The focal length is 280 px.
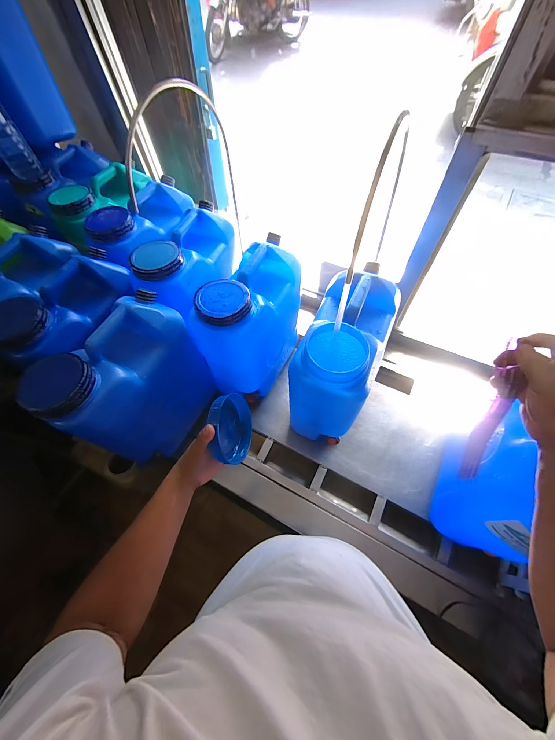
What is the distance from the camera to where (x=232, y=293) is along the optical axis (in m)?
0.60

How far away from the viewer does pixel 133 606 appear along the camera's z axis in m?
0.36

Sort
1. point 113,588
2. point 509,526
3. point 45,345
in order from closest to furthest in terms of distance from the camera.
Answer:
point 113,588
point 509,526
point 45,345

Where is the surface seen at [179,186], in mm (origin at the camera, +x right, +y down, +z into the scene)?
(-518, -970, 1469)

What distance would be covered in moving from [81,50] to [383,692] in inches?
90.52

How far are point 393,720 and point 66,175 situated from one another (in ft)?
4.92

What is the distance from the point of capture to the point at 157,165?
41.88 inches

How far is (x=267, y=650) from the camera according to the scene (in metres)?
0.23

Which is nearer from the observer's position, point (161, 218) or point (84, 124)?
point (161, 218)

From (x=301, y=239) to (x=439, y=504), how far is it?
65.40 inches

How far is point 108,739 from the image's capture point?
0.566 ft

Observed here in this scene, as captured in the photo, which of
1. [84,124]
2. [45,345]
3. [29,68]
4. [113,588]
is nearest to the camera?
[113,588]

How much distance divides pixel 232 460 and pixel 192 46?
1507 mm

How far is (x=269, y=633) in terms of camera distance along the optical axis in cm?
25.0

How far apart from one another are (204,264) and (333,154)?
5.434 feet

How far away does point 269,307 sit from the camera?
25.81 inches

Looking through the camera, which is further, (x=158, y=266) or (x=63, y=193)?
(x=63, y=193)

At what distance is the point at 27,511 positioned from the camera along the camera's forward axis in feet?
3.54

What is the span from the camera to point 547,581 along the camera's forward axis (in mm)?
303

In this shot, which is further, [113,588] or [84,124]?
[84,124]

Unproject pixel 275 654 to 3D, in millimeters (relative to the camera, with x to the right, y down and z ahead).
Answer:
(-2, 234, 229)

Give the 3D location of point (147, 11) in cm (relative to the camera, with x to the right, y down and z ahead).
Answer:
(-48.2, -133.5, 103.4)

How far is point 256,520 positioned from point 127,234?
1308mm
